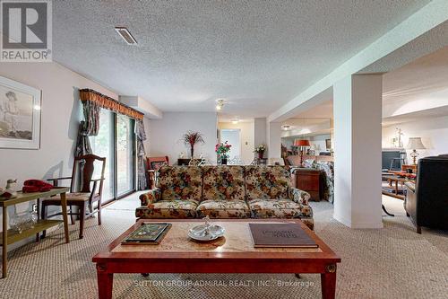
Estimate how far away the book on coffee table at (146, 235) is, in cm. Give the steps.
Edges: (121, 243), (171, 224)
Physical size ≈ 40.1 cm
Size in pixels = √((171 − 121)² + (243 − 224)²) = 53 px
Focal length ≈ 210 px
Depth = focal length × physical size / size in pixels = 210 × 40.1 / 53 = 158.9 cm
